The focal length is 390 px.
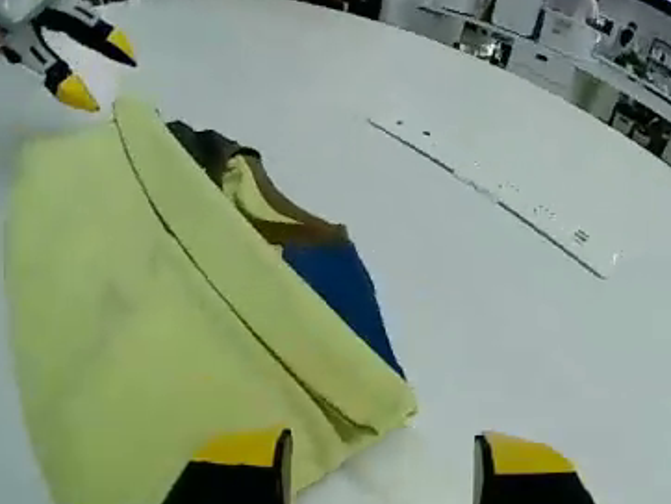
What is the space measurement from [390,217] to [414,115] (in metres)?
0.226

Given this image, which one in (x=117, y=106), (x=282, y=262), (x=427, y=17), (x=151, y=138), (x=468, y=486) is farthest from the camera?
(x=427, y=17)

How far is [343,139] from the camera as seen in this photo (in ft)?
1.225

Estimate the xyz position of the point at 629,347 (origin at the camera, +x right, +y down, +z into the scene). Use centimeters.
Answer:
(20.8, 7.0, 21.6)

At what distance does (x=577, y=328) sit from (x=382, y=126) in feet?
0.940

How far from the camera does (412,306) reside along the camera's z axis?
0.732 ft

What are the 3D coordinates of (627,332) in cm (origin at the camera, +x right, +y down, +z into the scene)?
(21.4, 6.1, 22.6)

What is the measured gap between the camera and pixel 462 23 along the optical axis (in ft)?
7.812

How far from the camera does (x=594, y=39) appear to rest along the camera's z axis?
5.460 ft

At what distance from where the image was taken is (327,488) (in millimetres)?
140

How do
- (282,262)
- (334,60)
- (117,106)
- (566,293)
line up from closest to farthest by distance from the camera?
(282,262) → (566,293) → (117,106) → (334,60)

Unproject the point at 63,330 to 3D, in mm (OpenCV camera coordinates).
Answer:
(-146, 41, 169)

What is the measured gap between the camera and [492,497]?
0.073 m

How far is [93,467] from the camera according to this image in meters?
0.122

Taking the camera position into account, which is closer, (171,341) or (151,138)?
(171,341)

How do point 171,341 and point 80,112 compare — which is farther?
point 80,112

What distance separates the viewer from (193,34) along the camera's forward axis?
2.217 ft

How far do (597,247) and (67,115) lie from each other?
1.898 ft

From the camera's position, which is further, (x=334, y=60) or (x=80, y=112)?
(x=334, y=60)

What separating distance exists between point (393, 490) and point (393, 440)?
0.080ft

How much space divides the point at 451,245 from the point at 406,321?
8.4 centimetres

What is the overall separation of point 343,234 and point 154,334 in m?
0.131

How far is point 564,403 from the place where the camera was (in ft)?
0.593
